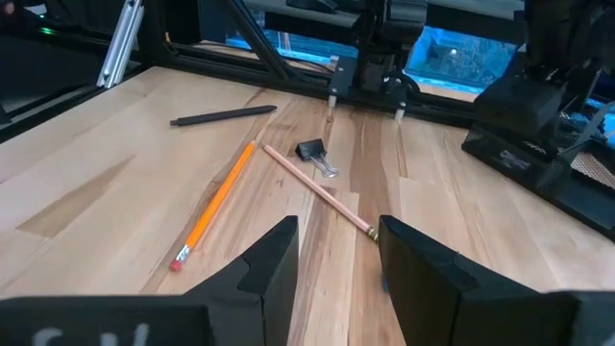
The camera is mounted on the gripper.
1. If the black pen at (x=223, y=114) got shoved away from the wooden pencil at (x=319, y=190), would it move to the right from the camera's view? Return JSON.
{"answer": "no"}
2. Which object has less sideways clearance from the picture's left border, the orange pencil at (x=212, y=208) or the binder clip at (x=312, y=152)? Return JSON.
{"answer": "the orange pencil"}
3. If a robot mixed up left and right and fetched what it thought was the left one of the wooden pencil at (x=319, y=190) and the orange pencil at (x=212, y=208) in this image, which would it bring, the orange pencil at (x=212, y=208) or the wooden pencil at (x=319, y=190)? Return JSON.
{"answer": "the wooden pencil"}
